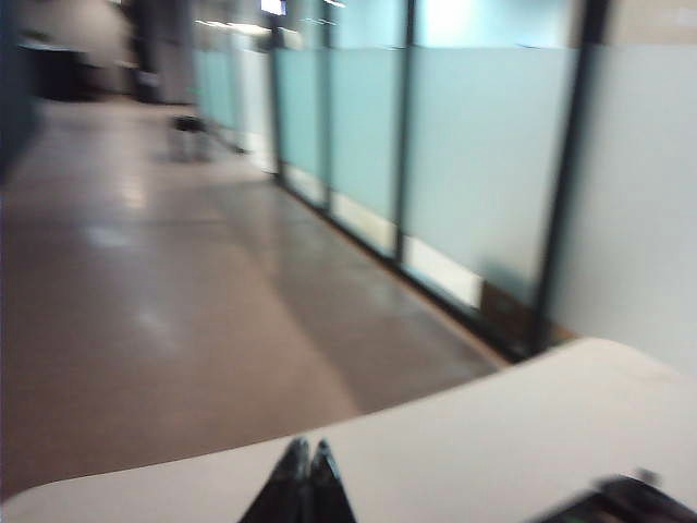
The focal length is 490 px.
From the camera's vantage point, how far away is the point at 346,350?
2.07 metres

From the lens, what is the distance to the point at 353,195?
3015 millimetres

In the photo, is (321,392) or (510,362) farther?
(510,362)

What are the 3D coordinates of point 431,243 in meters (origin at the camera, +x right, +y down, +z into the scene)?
(0.350, -0.093, 2.333)

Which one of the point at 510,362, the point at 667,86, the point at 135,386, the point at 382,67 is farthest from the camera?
the point at 382,67

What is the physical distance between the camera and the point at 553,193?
160.6cm

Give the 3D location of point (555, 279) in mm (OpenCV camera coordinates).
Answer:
(661, 55, 1654)

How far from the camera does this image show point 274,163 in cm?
424.1

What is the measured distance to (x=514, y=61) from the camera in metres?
1.65

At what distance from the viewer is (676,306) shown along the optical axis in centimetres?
127.2

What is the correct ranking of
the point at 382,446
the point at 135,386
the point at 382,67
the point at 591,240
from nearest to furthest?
the point at 382,446 → the point at 591,240 → the point at 135,386 → the point at 382,67

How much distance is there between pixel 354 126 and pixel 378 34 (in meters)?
0.54

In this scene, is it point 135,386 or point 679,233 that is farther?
point 135,386

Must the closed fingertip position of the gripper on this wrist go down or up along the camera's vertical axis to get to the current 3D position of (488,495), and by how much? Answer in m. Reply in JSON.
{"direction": "down", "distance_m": 0.161}

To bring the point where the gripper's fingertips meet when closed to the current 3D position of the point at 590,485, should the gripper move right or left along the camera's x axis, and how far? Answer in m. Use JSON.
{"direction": "right", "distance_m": 0.218}

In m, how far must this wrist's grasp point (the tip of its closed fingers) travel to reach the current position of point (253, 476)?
0.37

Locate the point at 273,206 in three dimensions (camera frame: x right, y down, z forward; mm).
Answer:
(-666, -450, 3928)

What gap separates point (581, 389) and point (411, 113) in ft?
6.17

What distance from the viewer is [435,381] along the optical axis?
1.89 m

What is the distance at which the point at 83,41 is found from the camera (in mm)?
5803

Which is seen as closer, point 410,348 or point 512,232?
point 512,232

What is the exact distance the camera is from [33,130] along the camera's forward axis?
4.91 metres

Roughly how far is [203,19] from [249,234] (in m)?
3.27

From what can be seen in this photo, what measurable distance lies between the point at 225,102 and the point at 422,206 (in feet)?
12.07

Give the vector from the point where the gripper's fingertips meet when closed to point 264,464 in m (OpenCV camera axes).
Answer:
(-0.074, 0.141, 0.346)

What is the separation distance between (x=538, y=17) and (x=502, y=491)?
1.51 m

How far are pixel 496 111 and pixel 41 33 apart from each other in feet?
19.58
